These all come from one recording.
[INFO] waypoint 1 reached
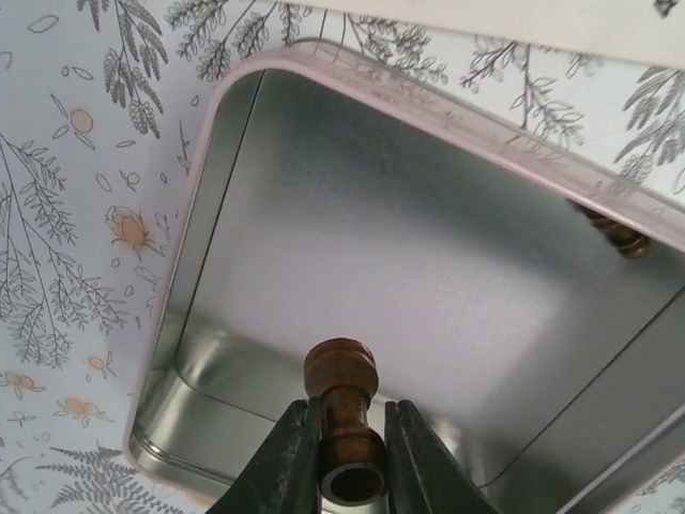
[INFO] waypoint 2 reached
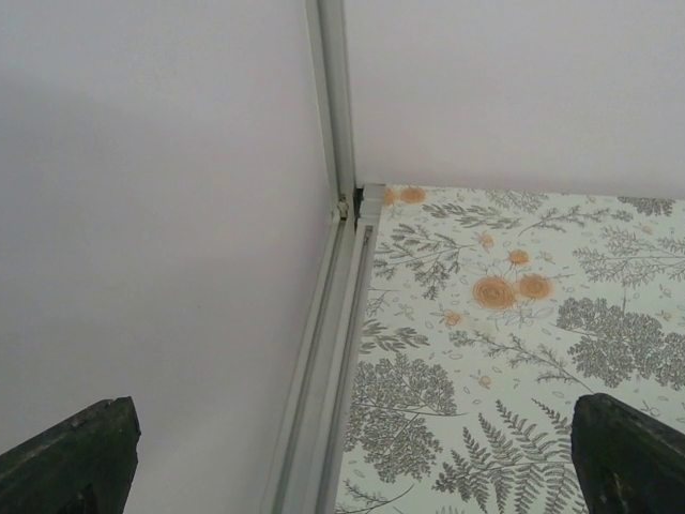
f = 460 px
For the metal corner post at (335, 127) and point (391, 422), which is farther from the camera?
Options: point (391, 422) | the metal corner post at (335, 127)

the metal corner post at (335, 127)

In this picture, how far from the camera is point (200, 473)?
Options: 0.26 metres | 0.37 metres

0.26 metres

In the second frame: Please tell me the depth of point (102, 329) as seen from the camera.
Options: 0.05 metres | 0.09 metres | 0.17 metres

0.17 metres

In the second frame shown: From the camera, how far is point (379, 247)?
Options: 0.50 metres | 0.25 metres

0.50 metres

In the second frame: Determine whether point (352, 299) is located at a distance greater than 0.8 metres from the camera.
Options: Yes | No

No

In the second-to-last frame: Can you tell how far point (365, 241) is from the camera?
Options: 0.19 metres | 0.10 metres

0.19 metres

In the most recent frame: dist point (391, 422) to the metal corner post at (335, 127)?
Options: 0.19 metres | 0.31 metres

0.31 metres

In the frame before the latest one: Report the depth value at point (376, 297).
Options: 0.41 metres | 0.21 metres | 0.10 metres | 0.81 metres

0.21 metres

